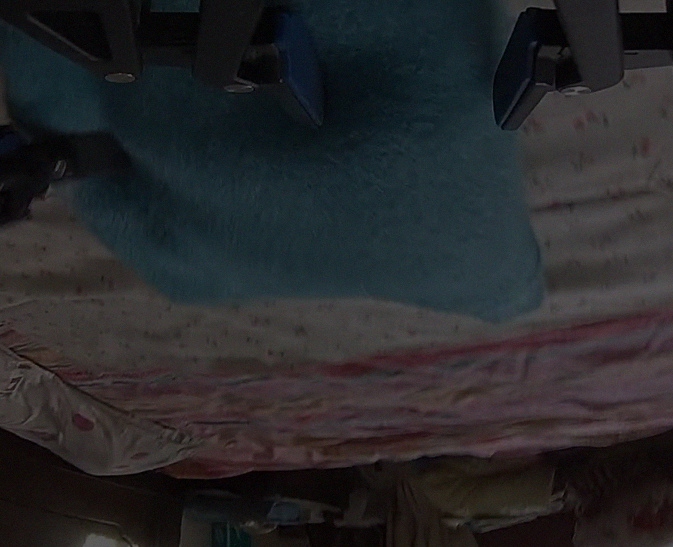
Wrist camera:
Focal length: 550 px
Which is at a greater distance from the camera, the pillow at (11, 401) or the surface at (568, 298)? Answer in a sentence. That would be the pillow at (11, 401).
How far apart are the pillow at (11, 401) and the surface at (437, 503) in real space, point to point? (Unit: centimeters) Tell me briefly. 119.1 cm
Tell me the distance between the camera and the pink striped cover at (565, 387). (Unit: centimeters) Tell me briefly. Around 61.7 cm.
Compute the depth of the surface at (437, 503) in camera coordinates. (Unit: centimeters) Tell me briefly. Roughly 149.6 cm.
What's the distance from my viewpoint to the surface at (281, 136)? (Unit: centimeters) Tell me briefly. Close to 16.8 cm.
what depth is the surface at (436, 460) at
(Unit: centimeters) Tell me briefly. Depth: 151.9 cm.
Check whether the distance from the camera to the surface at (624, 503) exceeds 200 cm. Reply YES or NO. NO
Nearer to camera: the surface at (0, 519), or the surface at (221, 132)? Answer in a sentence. The surface at (221, 132) sits closer.
